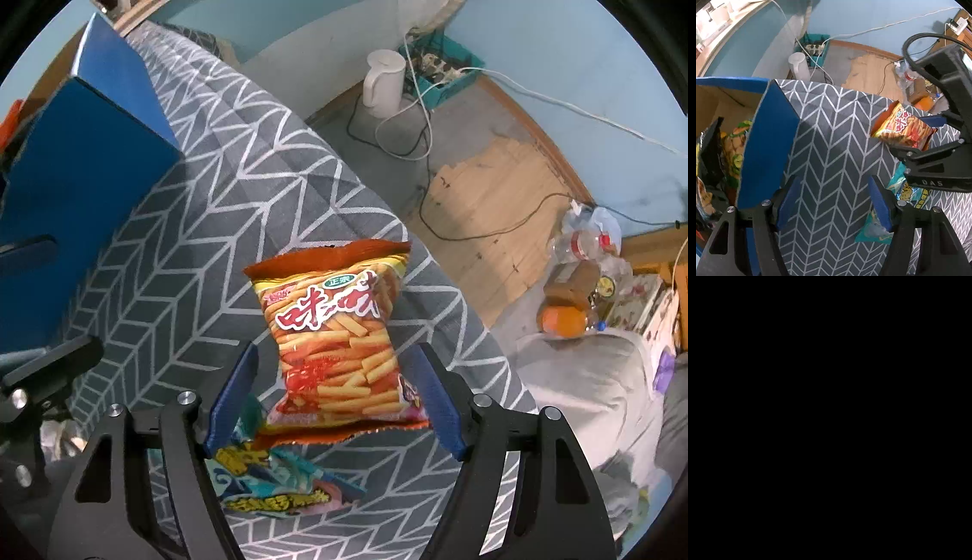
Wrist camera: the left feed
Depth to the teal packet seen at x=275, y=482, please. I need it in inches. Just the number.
4.2
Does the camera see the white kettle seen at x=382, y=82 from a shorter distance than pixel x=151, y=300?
No
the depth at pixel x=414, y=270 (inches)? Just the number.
5.3
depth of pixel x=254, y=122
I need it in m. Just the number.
0.147
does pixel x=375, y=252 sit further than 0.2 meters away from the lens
No
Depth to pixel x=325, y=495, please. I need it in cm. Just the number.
10.6
